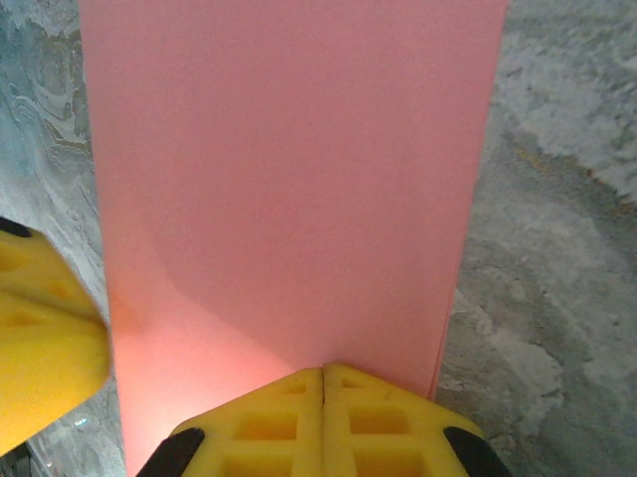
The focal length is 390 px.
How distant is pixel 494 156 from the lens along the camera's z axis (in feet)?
0.210

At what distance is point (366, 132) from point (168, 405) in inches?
5.14

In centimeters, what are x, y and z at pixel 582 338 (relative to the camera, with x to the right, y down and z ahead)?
(4.1, 1.6, 6.0)

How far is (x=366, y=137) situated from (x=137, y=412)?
0.524 feet

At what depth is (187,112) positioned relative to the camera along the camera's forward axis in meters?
0.113

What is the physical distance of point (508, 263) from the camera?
2.58 inches

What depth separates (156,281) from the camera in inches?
5.53

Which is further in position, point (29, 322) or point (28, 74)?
point (28, 74)

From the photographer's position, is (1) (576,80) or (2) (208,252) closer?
(1) (576,80)

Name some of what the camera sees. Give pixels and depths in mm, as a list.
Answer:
- paper (289, 169): 92 mm

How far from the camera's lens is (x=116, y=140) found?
0.466 ft

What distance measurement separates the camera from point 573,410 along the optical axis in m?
0.063

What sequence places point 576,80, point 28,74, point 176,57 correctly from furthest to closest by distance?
point 28,74 → point 176,57 → point 576,80

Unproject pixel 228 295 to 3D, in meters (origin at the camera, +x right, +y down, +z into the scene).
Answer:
(-0.027, 0.017, 0.115)

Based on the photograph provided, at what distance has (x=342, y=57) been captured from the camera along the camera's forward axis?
7.8 cm

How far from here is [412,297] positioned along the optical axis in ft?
0.255

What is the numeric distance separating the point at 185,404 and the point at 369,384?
90mm
